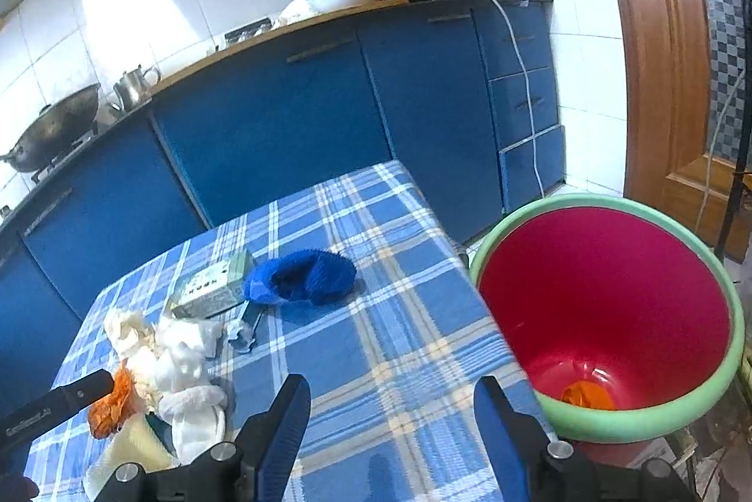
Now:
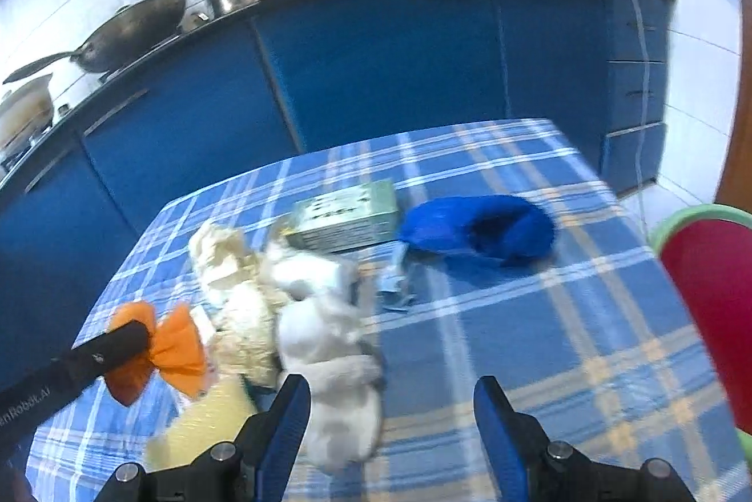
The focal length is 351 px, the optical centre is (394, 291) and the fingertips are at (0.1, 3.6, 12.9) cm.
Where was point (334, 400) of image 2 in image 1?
[191, 419]
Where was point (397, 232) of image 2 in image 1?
[244, 293]
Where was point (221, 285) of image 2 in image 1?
[129, 353]
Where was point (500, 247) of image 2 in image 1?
[305, 291]
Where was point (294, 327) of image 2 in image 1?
[159, 371]
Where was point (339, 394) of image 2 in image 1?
[195, 414]
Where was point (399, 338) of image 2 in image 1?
[244, 373]
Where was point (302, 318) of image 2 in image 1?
[163, 364]
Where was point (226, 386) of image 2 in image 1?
[137, 420]
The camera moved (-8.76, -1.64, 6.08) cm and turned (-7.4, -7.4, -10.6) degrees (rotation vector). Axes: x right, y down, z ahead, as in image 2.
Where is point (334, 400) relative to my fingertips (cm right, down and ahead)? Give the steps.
In image 1: (191, 419)
Lens distortion: too large to triangulate
Depth ~ 15.0 cm
Right of the camera ~ -2.7 cm
Down from the camera ~ 4.9 cm
Offset = (right, down, depth) - fingertips = (-2.7, 4.9, 15.0) - (0.1, 3.6, 12.9) = (-2.8, 1.3, 2.1) cm
Between the fingers? no
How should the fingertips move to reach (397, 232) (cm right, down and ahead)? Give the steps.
In image 1: (244, 293)
Lens distortion: too large to triangulate
Depth ~ 24.9 cm
Right of the camera = (x - centre x) * depth / focal length = (397 - 394) * 24.9 / 351 = 0.2 cm
Down from the camera = (y - centre y) * depth / focal length = (232 - 291) * 24.9 / 351 = -4.2 cm
Offset = (right, down, depth) - fingertips = (0.2, -4.2, 24.9) - (0.1, 3.6, 12.9) = (0.1, -7.8, 12.0) cm
Between the fingers? no
